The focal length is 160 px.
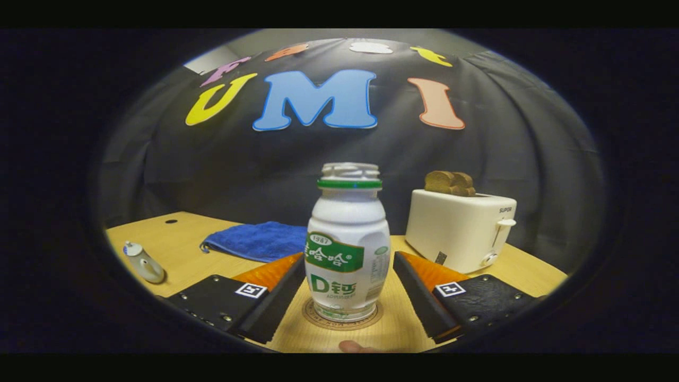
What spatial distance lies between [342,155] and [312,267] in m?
0.340

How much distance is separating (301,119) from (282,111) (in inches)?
2.82

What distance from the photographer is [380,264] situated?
9.5 centimetres

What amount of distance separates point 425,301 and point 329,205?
0.291ft

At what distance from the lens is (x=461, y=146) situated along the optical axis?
0.345 metres

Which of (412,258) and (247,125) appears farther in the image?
(247,125)

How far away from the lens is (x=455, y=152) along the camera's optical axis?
35.3 cm

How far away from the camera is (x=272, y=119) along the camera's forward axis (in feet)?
1.192

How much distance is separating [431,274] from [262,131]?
1.649ft

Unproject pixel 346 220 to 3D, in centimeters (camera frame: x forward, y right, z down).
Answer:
(8.5, 0.4, 1.0)

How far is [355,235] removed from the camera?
0.275 feet

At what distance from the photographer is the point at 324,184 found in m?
0.091

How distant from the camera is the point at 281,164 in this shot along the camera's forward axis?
39.7cm

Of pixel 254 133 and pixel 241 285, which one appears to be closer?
pixel 241 285

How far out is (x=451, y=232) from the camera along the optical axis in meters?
0.220

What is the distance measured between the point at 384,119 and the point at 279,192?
362 mm

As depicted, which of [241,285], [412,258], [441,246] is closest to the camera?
[241,285]

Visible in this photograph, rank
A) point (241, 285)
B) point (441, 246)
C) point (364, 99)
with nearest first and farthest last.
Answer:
point (241, 285)
point (441, 246)
point (364, 99)

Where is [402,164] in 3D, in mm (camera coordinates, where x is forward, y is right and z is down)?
(377, 161, -115)

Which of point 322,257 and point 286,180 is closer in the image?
point 322,257

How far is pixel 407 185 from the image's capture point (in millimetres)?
390

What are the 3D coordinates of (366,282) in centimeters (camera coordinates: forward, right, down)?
(9.4, 1.8, 5.9)

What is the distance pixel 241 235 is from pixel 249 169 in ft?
0.756
